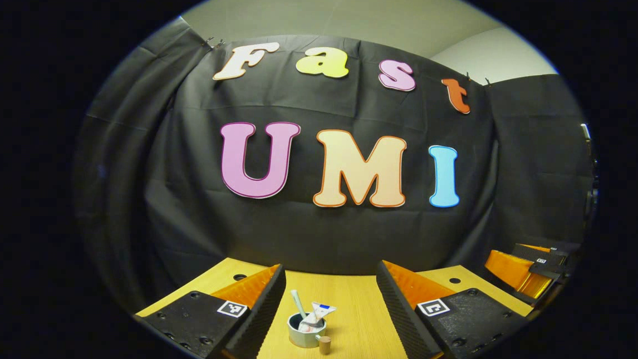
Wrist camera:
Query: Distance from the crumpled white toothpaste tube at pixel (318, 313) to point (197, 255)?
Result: 25.6 inches
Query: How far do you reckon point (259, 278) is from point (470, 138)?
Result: 38.2 inches
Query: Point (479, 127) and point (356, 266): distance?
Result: 39.2 inches
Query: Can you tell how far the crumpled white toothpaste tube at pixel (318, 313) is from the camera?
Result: 9.7 inches
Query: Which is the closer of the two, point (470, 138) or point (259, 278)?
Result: Point (259, 278)
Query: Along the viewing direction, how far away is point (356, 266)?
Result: 24.6 inches
